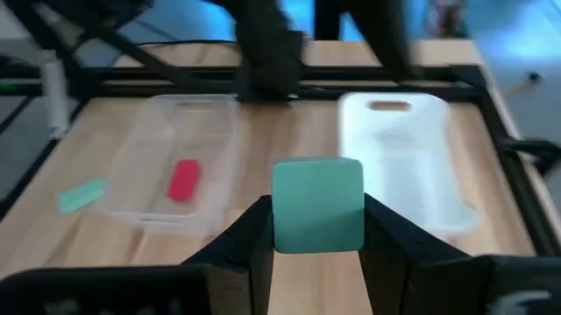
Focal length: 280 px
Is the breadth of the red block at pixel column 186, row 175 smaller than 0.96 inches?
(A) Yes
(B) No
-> (B) No
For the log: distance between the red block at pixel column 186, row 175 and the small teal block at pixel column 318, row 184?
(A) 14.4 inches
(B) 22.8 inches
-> (A) 14.4 inches
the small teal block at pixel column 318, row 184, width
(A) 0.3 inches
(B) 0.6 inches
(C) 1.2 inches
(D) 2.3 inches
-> (C) 1.2 inches
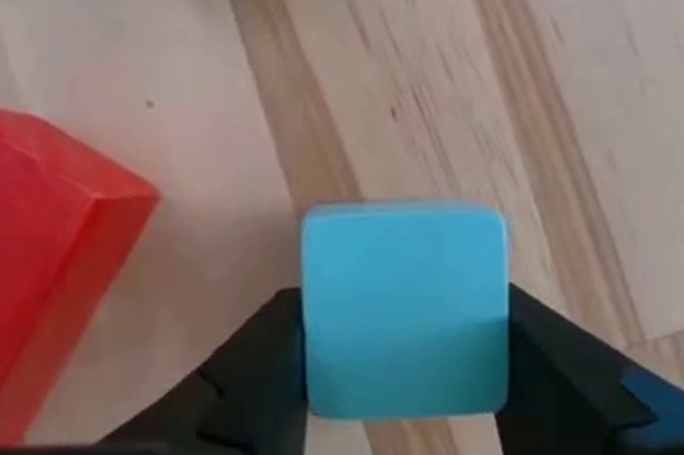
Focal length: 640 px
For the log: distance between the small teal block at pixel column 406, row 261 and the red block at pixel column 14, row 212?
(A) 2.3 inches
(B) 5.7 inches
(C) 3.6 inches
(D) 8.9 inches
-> (A) 2.3 inches
